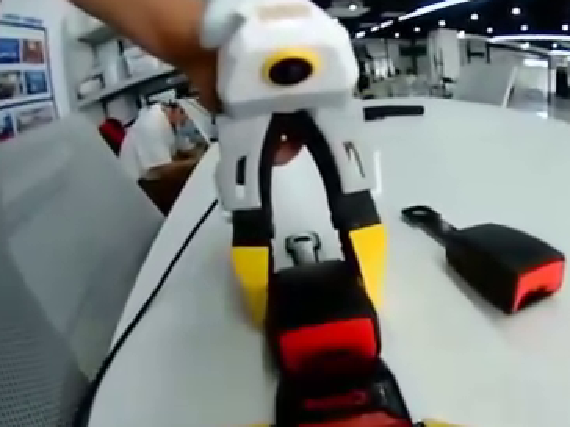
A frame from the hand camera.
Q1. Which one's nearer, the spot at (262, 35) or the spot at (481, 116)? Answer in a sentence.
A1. Of the spot at (262, 35) and the spot at (481, 116), the lower depth value goes to the spot at (262, 35).

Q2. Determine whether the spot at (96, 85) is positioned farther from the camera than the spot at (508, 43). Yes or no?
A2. No

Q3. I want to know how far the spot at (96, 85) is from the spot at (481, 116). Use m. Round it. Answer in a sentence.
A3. The spot at (96, 85) and the spot at (481, 116) sit about 2.5 m from each other.

